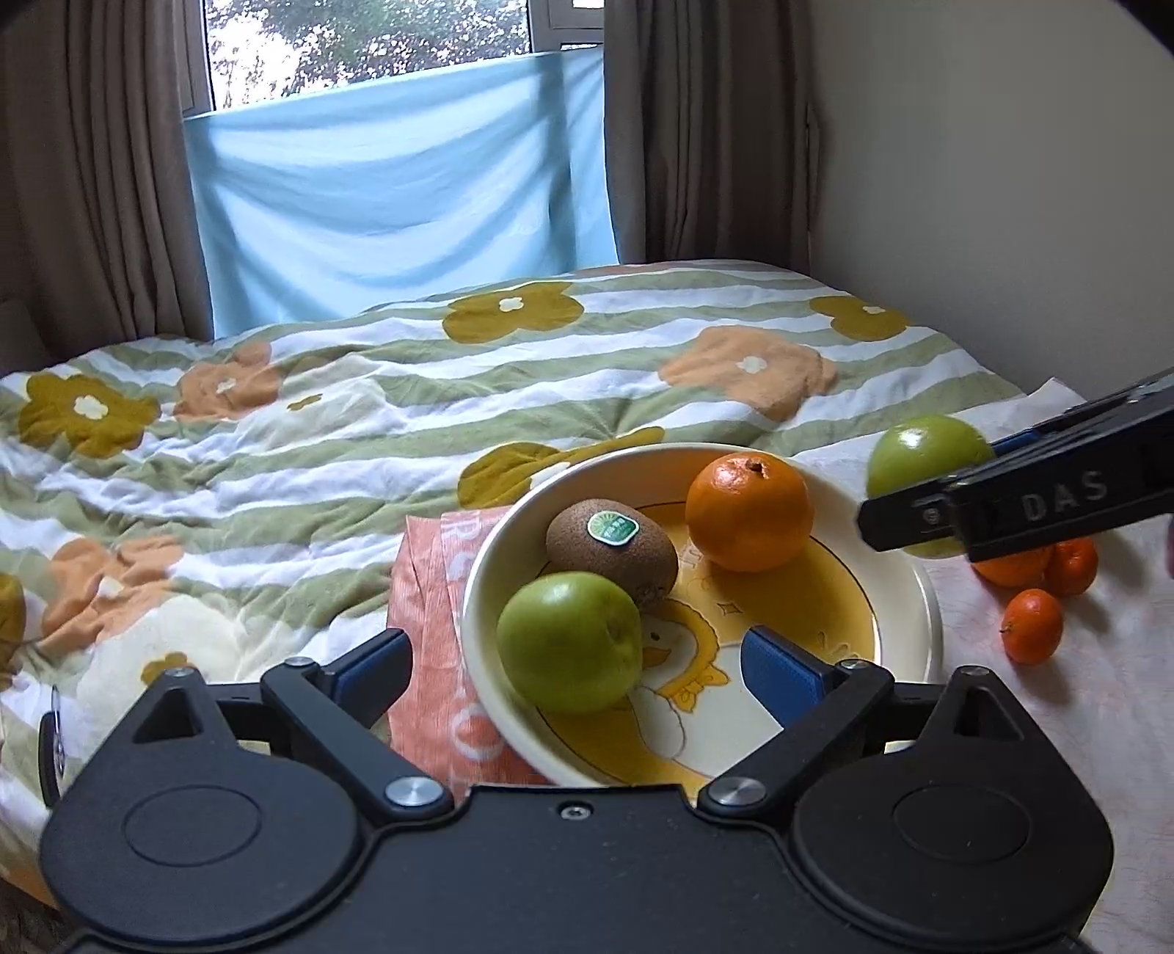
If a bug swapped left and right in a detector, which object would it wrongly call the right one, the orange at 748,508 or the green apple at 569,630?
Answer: the green apple
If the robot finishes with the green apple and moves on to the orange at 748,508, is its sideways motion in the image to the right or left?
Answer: right
